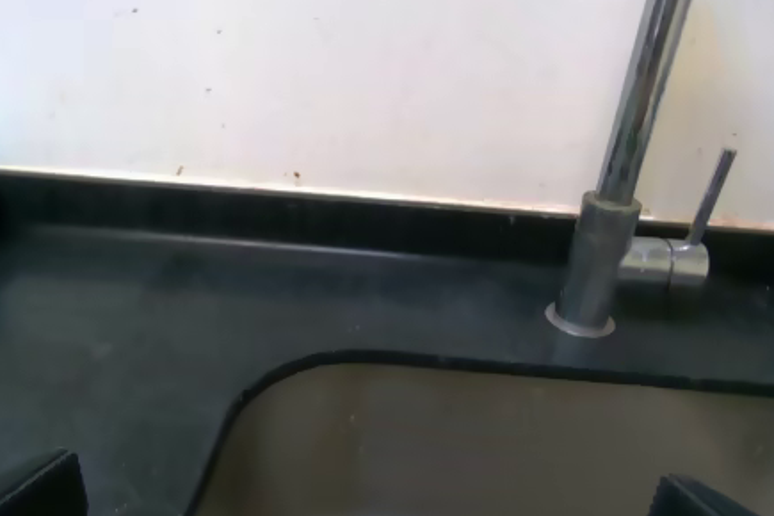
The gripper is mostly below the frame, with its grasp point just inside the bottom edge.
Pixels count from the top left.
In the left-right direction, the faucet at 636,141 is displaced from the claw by 160 mm to the right.
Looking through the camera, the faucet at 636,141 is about 355 mm away.
